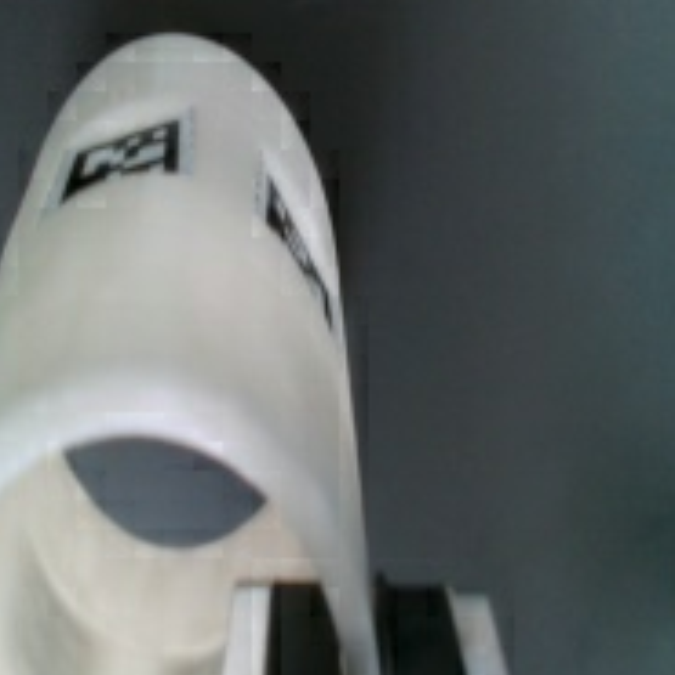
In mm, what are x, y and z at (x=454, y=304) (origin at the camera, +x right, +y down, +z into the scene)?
(37, -6, 184)

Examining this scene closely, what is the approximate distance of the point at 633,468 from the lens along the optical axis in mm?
198

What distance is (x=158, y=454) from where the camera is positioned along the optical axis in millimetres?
185

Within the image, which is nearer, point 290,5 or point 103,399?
point 103,399

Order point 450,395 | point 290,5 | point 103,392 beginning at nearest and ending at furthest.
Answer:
point 103,392 → point 290,5 → point 450,395

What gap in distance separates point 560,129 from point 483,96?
0.080 ft

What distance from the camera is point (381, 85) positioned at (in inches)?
6.69

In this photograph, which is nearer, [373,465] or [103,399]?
[103,399]

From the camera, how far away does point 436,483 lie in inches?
7.66

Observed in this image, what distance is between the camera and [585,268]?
18.4cm

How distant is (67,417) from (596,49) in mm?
161

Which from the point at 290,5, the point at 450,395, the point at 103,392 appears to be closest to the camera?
the point at 103,392

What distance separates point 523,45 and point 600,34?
0.88 inches

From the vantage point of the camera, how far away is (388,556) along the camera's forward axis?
19.8 centimetres

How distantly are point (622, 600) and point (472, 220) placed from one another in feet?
0.316

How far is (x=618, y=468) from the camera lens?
198mm

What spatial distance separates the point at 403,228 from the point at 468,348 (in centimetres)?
3.1

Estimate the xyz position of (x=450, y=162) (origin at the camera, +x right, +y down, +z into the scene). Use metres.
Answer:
(0.034, -0.030, 0.175)

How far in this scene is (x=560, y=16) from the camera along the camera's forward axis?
6.68 inches

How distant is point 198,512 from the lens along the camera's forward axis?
0.620 feet

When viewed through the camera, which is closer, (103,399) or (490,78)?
(103,399)

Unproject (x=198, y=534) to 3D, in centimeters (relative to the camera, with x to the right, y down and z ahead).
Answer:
(-4.6, 3.7, 19.0)
